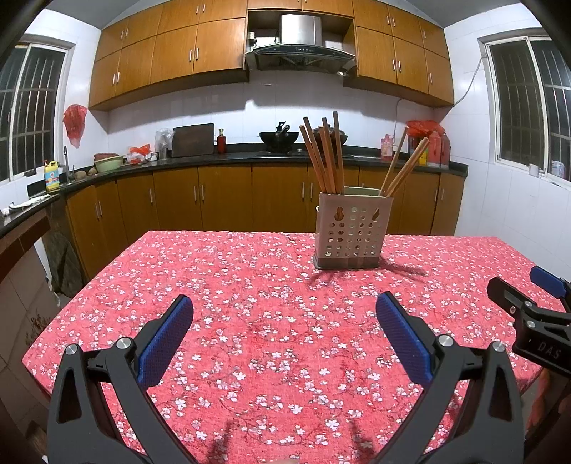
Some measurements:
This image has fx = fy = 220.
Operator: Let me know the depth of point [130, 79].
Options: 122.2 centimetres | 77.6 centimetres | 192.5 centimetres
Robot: 122.2 centimetres
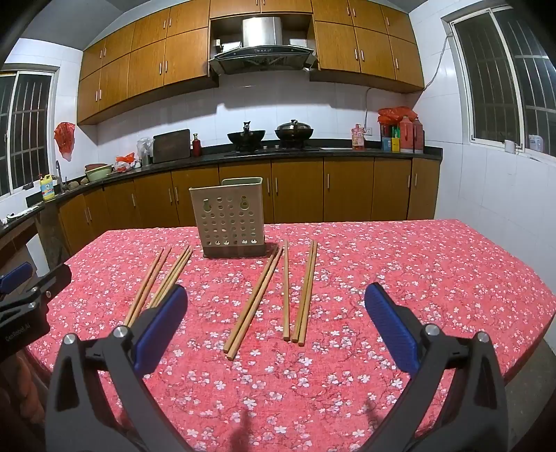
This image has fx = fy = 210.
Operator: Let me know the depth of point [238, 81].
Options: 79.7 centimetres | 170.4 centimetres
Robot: 170.4 centimetres
